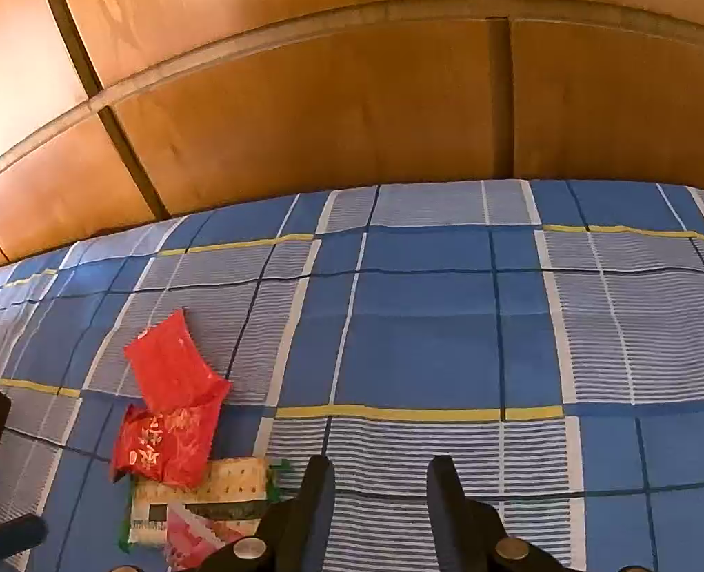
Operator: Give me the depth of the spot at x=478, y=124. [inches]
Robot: 13.9 inches.
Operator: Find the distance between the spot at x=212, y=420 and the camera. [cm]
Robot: 21.4 centimeters.
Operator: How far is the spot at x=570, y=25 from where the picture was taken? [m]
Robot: 0.266 meters.
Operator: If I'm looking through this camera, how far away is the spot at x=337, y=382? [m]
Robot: 0.244 meters.
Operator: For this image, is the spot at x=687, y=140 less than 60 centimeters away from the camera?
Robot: Yes.
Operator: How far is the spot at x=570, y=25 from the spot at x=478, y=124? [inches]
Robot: 5.0 inches.
